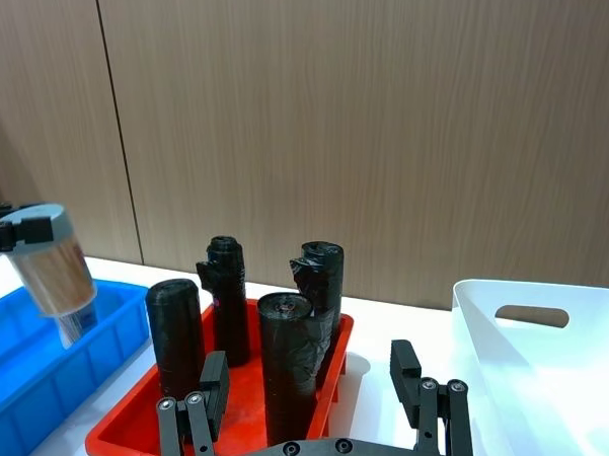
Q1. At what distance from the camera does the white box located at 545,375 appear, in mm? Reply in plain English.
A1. The white box located at 545,375 has a depth from the camera of 462 millimeters.

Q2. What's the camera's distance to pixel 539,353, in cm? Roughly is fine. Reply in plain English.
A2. The z-distance from the camera to pixel 539,353 is 46 centimeters.

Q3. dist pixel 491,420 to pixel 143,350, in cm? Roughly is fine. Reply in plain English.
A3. Going straight from pixel 491,420 to pixel 143,350 covers 43 centimeters.

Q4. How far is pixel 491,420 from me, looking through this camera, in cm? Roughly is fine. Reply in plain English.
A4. The distance between the lens and pixel 491,420 is 28 centimeters.

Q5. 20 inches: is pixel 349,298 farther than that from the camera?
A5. Yes

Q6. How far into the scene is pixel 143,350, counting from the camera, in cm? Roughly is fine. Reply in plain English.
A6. From the lens, pixel 143,350 is about 52 centimeters away.

